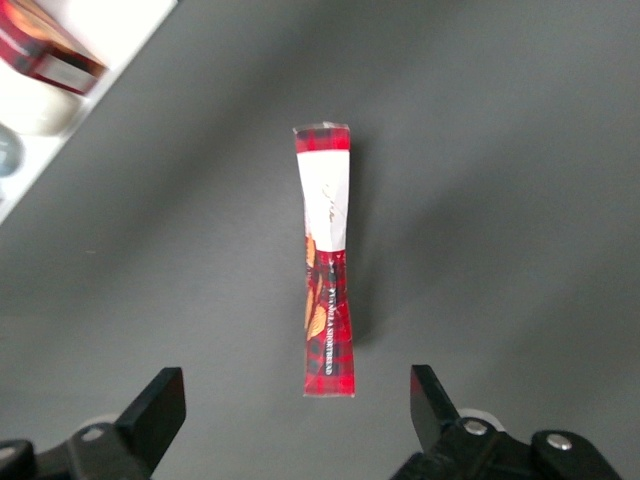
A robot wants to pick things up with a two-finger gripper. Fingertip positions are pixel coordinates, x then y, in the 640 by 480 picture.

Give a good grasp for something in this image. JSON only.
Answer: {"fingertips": [[295, 264], [357, 263]]}

